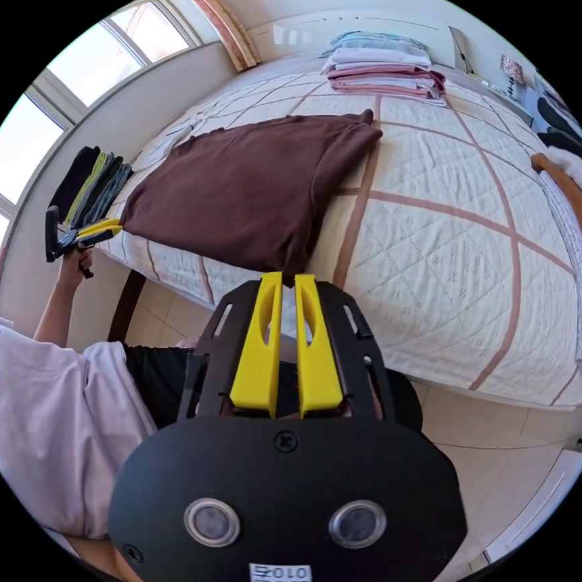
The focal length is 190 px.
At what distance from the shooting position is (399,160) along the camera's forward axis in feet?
0.634

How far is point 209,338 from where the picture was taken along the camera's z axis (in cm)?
7.9

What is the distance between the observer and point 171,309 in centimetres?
109.1

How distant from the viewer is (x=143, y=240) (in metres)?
0.332

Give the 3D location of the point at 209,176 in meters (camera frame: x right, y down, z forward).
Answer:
(-0.142, -0.203, 0.282)

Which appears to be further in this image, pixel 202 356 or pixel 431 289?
pixel 431 289

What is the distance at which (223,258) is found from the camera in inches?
8.89

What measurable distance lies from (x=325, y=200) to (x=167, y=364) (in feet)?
1.057

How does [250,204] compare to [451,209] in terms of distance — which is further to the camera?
[250,204]

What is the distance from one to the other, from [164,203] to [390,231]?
0.387 m

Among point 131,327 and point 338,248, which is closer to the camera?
point 338,248

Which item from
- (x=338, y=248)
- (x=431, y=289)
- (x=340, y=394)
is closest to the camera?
(x=340, y=394)

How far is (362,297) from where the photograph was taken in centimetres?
17.5

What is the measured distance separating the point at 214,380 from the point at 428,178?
0.283 metres

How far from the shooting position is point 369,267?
0.569 feet

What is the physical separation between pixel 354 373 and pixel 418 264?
14.3 cm

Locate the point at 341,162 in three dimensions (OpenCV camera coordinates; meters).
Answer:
(0.059, -0.153, 0.191)

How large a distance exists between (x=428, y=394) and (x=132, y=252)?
114.1cm

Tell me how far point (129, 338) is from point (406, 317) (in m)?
1.795

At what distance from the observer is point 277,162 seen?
0.237m

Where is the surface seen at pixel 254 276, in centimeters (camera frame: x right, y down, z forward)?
(-4.5, -1.8, 22.6)

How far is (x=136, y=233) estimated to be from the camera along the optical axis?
32.1 cm

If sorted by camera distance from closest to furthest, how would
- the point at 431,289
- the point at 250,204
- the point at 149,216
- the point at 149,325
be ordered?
the point at 431,289
the point at 250,204
the point at 149,216
the point at 149,325
